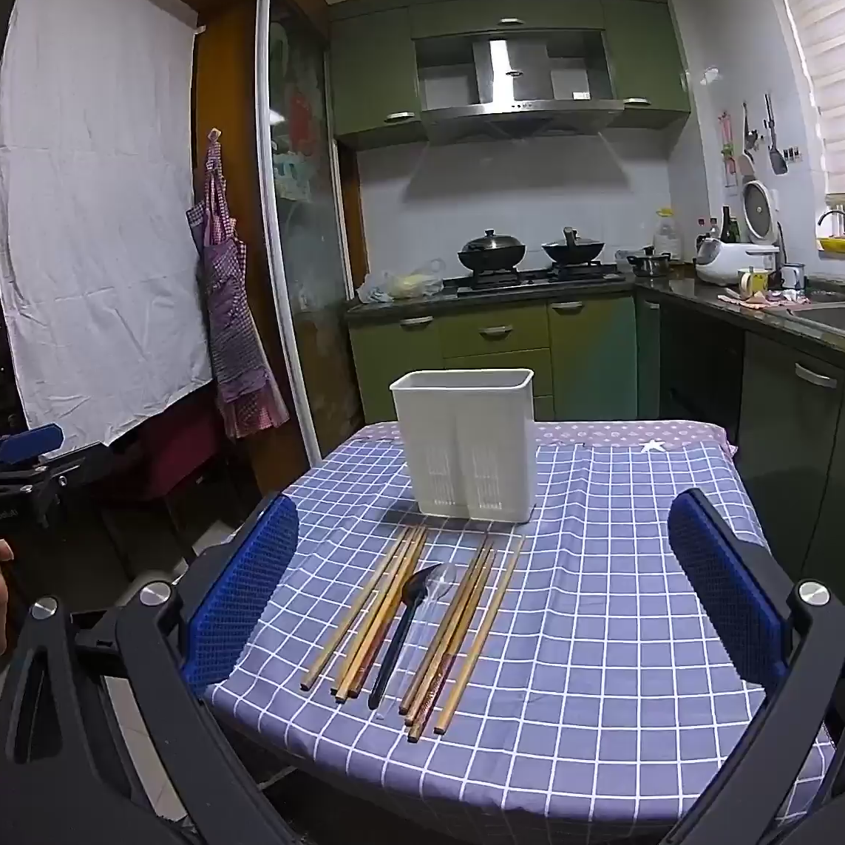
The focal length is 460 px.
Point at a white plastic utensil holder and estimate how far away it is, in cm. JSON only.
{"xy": [467, 441], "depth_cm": 45.6}
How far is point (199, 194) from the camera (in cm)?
127.6
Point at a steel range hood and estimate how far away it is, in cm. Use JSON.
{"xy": [519, 99], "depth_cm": 189.4}
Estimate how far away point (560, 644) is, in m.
0.303
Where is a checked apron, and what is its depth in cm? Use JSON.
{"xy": [233, 321], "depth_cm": 130.0}
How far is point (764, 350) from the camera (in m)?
0.946
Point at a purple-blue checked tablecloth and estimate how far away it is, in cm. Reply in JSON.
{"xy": [615, 609], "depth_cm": 32.9}
